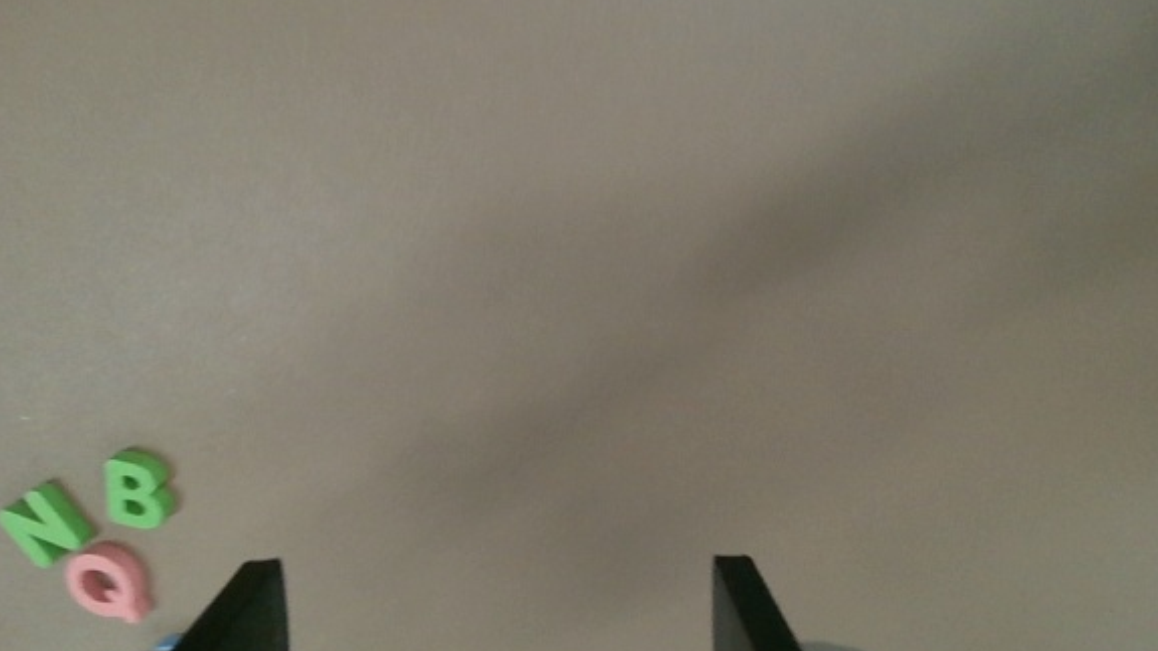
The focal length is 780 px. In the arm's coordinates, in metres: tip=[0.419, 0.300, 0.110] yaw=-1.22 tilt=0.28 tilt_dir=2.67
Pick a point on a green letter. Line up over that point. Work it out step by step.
Green letter: pixel (47, 523)
Where the gripper would land: (583, 366)
Gap right in the picture ≈ -0.232 m
Gap up in the picture ≈ -0.086 m
Picture right, in the arm's axes = (cos(yaw), sin(yaw)) = (cos(-1.22), sin(-1.22)) = (0.344, -0.939)
Picture up, in the arm's axes = (-sin(yaw), cos(yaw)) = (0.939, 0.344)
Move = gap right × picture right + gap up × picture up = -0.232 × (0.344, -0.939) + (-0.086) × (0.939, 0.344) = (-0.161, 0.188) m
New position = tip + move = (0.419, 0.300) + (-0.161, 0.188) = (0.258, 0.488) m
Distance to move = √((-0.161)² + 0.188²) = 0.248 m
Already lined up (within 0.02 m)? 0.248 ≥ 0.02, so no
